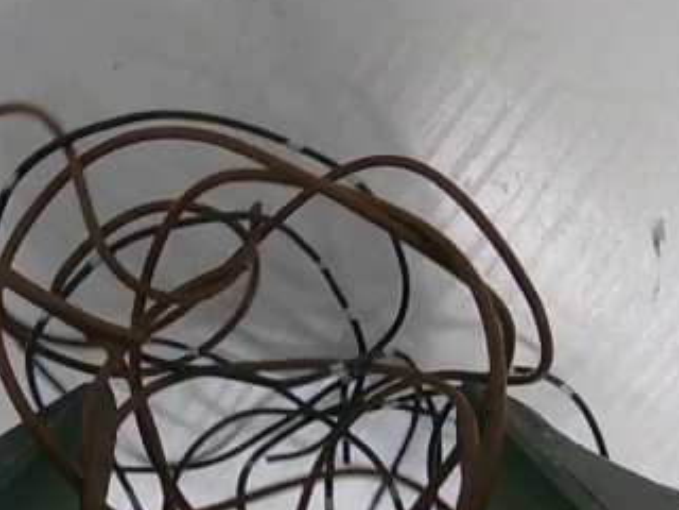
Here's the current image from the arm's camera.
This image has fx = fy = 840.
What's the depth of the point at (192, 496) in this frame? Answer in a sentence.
The point at (192, 496) lies at roughly 6.6 in from the camera.
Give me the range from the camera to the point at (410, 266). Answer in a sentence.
Measured from the camera, the point at (410, 266) is 6.2 in away.
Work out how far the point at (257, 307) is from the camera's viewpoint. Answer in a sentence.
Relative to the camera, the point at (257, 307) sits at a depth of 6.2 in.
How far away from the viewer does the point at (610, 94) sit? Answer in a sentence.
Seen from the camera, the point at (610, 94) lies at a depth of 5.9 in.
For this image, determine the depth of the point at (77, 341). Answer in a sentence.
The depth of the point at (77, 341) is 6.0 in.
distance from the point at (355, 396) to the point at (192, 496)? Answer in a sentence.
The distance separating the point at (355, 396) and the point at (192, 496) is roughly 1.6 in.
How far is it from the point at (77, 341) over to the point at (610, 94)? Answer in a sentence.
Measured in 3D, the distance from the point at (77, 341) to the point at (610, 94) is 4.2 in.
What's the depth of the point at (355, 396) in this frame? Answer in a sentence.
The camera's distance to the point at (355, 396) comes out to 6.5 in.
